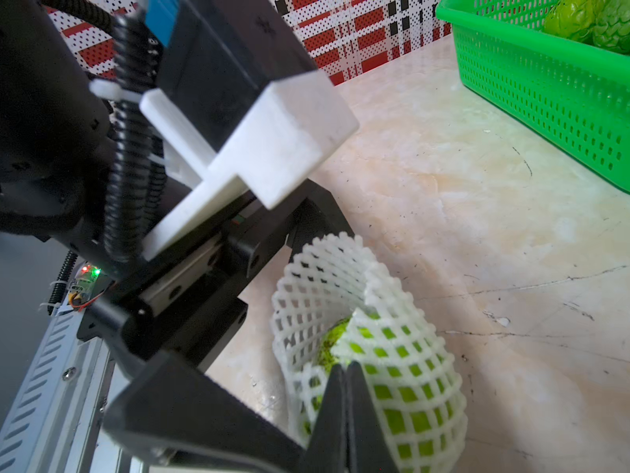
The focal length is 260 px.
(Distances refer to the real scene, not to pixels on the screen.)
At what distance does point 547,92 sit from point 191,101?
29.3 cm

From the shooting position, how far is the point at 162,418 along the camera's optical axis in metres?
0.079

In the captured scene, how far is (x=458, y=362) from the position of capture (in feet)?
0.521

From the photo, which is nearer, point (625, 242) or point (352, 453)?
point (352, 453)

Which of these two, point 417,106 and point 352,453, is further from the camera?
point 417,106

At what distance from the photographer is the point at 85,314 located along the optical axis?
28.5cm

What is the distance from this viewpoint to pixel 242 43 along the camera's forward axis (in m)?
0.063

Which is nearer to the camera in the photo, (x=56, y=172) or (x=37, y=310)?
(x=56, y=172)

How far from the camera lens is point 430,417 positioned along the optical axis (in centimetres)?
9.6

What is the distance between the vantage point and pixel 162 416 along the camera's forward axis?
7.9 cm

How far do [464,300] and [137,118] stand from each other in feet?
0.662

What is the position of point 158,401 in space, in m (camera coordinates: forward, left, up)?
(0.080, 0.044, -0.043)

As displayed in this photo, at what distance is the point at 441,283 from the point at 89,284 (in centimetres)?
36.6

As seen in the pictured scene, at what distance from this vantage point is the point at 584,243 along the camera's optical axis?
0.176 m

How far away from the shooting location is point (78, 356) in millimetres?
262

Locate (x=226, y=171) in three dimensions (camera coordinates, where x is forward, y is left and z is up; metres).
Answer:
(0.080, 0.025, 0.018)

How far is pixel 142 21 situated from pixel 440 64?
0.515m

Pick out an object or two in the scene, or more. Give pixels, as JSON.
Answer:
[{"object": "white foam net", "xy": [409, 369]}]
